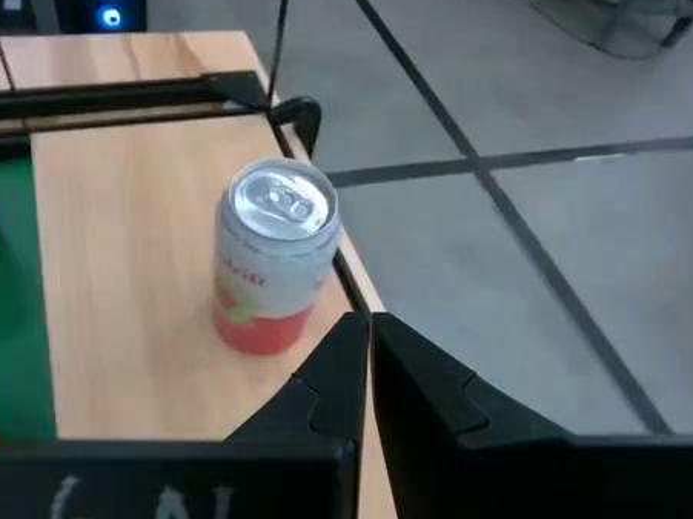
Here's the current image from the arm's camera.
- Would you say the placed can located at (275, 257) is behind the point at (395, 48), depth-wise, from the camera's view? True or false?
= False
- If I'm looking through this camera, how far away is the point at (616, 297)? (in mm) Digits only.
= 1607
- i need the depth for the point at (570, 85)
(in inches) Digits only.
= 92.8
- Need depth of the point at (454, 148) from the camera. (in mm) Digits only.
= 1868
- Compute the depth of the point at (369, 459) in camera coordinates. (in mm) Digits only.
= 299
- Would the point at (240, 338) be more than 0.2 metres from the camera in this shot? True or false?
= True
